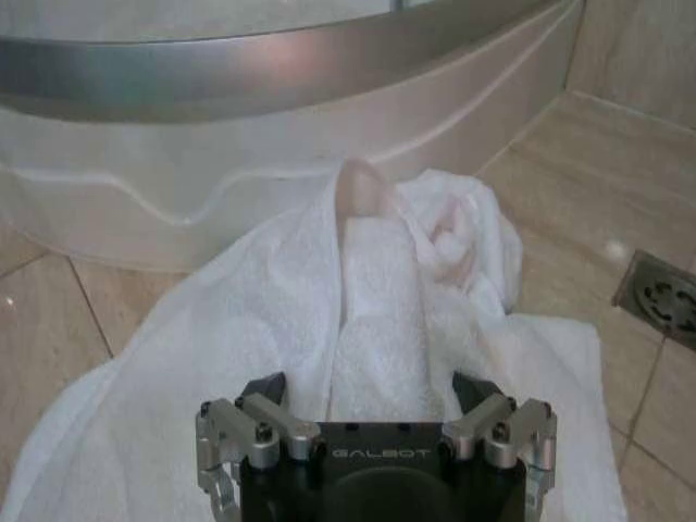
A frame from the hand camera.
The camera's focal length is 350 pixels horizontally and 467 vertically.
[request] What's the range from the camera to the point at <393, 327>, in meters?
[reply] 0.209 m
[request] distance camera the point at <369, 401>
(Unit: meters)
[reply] 0.197 m
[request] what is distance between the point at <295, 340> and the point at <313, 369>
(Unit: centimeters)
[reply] 2.4 cm
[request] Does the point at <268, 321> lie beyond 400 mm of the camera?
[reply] no
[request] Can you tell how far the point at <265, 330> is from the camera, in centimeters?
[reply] 24.6 cm
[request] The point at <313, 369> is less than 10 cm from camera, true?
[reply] no
